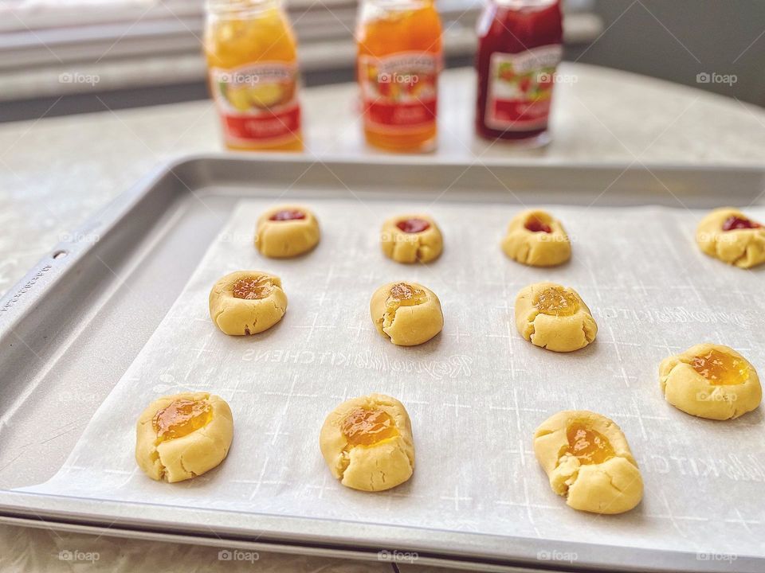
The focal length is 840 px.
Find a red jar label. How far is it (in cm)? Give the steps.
Location: (257, 103)
Edge pixels: (210, 79), (300, 122)
Size in pixels = √((300 − 210)² + (122 − 79)²) = 100 px
Actual size ≈ 6.3 cm
Distance from the camera = focal length × actual size ÷ size in pixels = 840 × 6.3 ÷ 100 = 52.9 cm
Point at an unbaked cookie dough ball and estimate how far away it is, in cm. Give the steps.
Location: (588, 461)
Edge pixels: (546, 419), (633, 507)
Size in pixels = √((633 − 546)² + (507 − 419)²) = 124 px
Actual size ≈ 5.3 cm
Distance from the camera = focal length × actual size ÷ size in pixels = 840 × 5.3 ÷ 124 = 35.9 cm
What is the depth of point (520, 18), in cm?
51.8
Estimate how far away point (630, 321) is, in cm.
43.1
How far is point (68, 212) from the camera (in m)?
0.544
